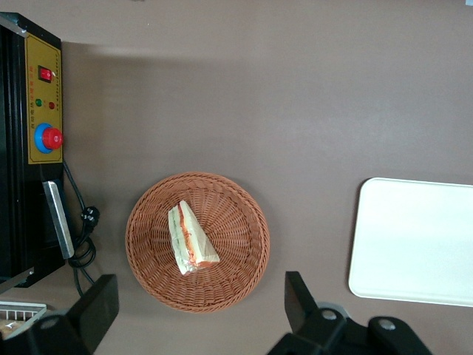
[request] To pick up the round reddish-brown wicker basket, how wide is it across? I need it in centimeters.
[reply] Around 28.8 centimeters.
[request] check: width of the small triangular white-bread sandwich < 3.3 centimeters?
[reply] No.
